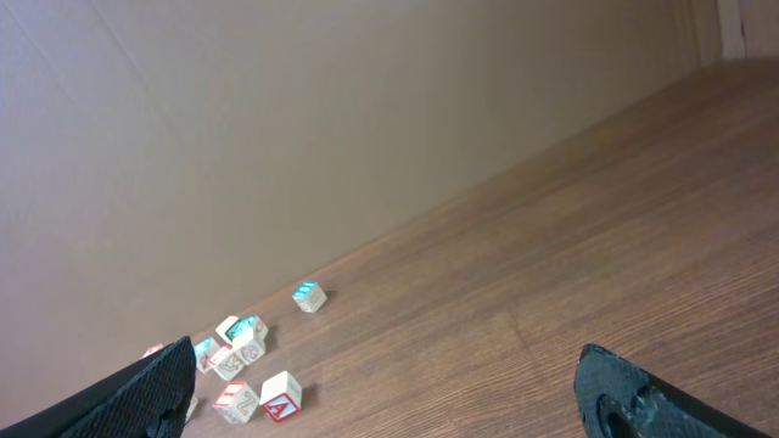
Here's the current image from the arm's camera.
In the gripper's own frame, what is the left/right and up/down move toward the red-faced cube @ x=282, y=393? 0.100 m to the left; 0.238 m down
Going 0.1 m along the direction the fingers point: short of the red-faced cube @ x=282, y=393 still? yes
